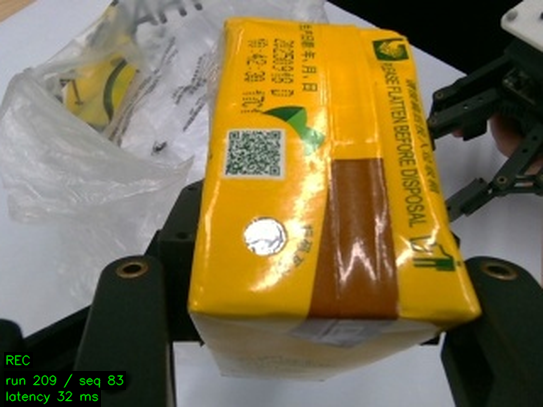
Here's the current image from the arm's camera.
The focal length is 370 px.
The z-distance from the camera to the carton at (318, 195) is 7.1 centimeters.
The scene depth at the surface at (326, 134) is 7.7 centimeters.
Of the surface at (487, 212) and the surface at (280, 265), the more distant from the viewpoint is the surface at (487, 212).
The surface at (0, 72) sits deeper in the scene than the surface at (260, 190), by 19.7 centimeters.
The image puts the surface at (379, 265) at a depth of 6.6 centimeters.
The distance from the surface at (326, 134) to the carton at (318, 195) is 1.4 centimeters.
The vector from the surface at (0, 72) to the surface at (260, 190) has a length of 30.0 centimeters.
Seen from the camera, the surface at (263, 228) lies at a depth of 6.7 centimeters.
